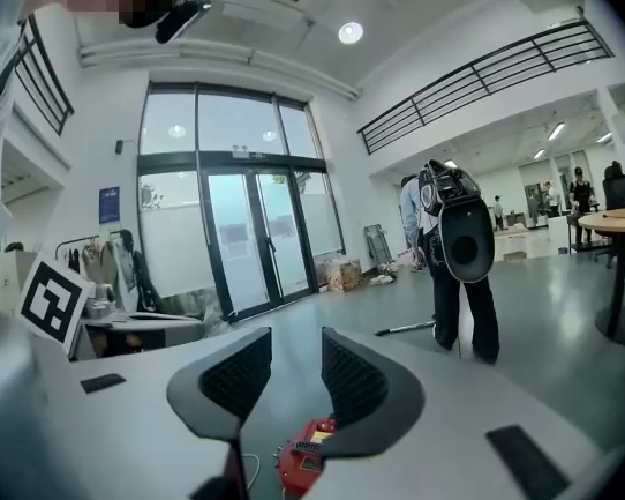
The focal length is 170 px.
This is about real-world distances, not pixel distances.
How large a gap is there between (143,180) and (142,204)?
37.8 centimetres

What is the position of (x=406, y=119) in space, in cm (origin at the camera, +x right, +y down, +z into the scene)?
(227.7, -300.3, 330.0)

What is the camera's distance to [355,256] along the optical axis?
12.379 ft

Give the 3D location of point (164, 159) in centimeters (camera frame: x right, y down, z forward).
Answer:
(-220.5, -135.3, 190.6)

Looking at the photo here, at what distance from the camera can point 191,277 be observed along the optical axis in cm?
216.7

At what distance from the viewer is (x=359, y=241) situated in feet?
12.687

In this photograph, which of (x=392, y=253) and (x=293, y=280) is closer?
(x=293, y=280)

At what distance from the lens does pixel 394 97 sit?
10.758ft

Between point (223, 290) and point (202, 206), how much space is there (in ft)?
4.302

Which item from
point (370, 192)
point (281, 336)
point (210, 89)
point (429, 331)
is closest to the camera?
point (429, 331)

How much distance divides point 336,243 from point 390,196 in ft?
8.339

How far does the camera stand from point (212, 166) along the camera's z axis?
2.335m

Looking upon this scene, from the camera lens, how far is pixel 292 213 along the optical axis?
3.208m

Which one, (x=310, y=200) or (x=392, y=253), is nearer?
(x=310, y=200)

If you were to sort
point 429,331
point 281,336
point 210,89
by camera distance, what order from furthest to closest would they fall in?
point 210,89 > point 281,336 > point 429,331

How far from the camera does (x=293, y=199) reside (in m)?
3.214

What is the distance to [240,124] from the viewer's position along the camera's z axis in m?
2.723

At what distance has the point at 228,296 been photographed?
2449mm

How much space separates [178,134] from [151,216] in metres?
1.464

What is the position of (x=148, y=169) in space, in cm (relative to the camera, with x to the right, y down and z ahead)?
(-238.9, -118.1, 177.8)

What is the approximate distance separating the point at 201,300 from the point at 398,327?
2.568 meters

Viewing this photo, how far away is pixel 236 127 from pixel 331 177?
2.220 metres

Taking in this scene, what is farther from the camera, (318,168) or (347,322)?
(318,168)
